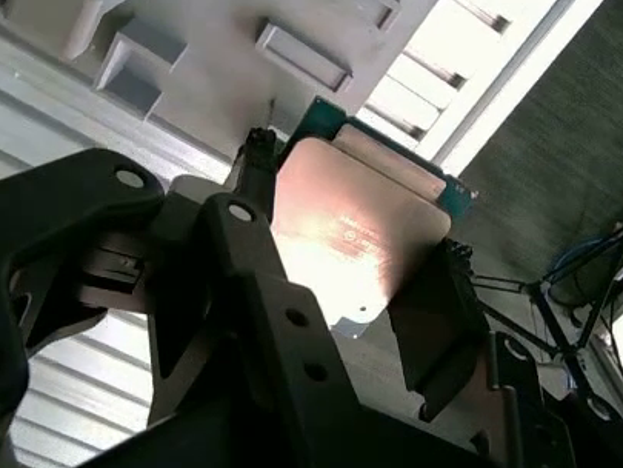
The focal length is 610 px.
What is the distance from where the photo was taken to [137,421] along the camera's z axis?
531mm

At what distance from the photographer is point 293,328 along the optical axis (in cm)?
8.3

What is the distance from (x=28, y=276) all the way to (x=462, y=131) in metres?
0.348

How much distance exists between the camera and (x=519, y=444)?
0.085m

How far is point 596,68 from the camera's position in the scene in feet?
4.008

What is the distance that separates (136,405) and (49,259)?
0.473 metres

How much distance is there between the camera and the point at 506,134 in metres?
1.297

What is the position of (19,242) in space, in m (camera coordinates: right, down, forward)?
(-0.039, 0.001, 0.080)

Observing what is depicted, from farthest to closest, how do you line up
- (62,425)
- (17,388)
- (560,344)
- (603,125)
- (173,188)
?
(603,125) > (560,344) > (62,425) > (173,188) > (17,388)

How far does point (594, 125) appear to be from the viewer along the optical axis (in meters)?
1.284

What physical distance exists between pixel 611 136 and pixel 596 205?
0.166 metres

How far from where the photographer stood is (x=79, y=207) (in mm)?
92

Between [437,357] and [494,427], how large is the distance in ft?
0.130

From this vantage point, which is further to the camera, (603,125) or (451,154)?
(603,125)

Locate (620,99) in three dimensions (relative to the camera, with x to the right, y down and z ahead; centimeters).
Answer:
(62.7, -27.2, 125.4)

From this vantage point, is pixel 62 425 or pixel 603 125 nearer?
pixel 62 425

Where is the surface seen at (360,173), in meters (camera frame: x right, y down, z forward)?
(0.011, -0.013, 0.137)

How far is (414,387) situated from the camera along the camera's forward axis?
0.136 meters

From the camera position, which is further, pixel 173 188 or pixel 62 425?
pixel 62 425

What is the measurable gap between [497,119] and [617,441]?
0.315 metres

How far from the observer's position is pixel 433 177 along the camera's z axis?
0.140m

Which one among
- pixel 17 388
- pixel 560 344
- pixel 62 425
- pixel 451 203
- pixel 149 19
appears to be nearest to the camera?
pixel 17 388

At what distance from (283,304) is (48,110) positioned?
1.168 feet
